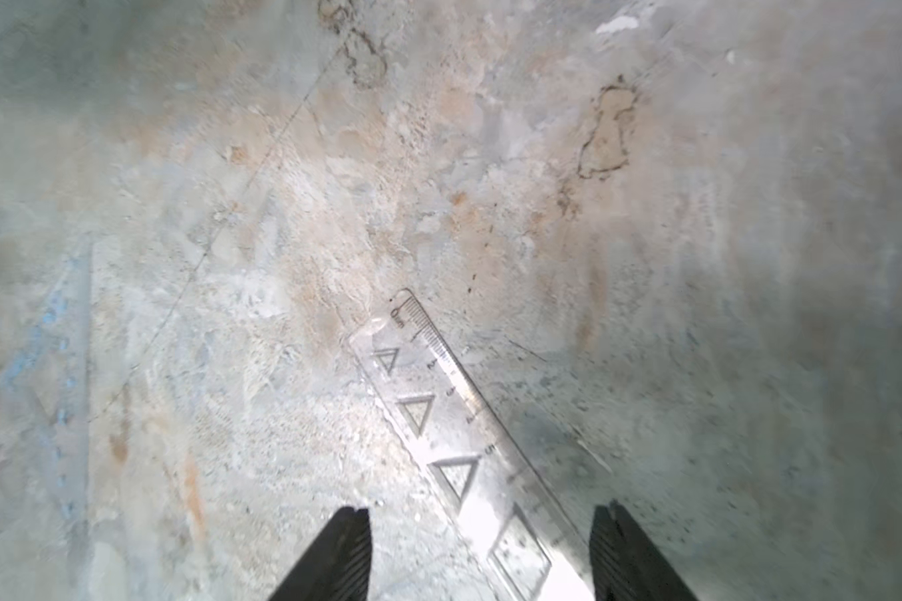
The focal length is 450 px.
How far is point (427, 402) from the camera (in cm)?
14.2
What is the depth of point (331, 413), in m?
0.152
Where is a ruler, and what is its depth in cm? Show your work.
Pixel: (507, 514)
Endpoints: (452, 518), (530, 464)
Size in pixels = √((530 − 452)² + (518 − 464)²) = 95 px
Actual size ≈ 3.0 cm
Depth = focal length × actual size / size in pixels = 450 × 3.0 / 95 = 14.2 cm
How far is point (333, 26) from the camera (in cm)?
15.6
